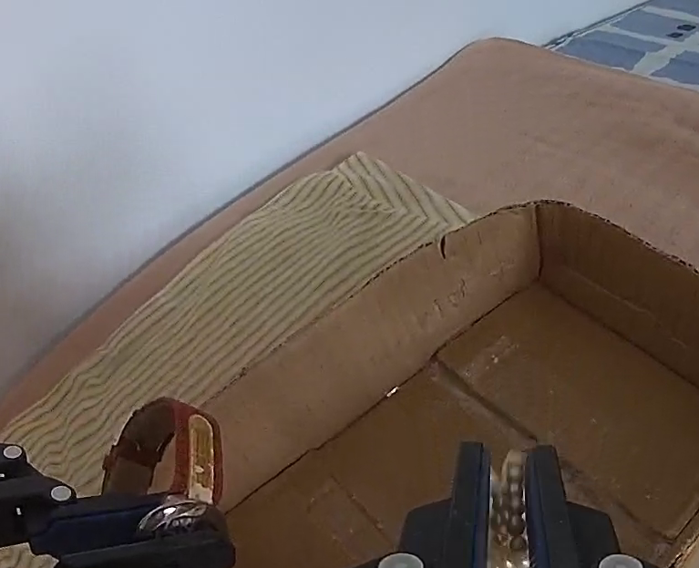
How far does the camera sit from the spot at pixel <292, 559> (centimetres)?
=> approx. 23 cm
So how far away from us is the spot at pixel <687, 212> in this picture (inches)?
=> approx. 13 in
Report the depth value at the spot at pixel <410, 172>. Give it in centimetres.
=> approx. 44 cm
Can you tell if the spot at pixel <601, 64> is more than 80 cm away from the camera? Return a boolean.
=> false
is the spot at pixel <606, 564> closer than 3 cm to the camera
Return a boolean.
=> false
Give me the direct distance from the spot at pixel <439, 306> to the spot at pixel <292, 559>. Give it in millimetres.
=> approx. 145 mm
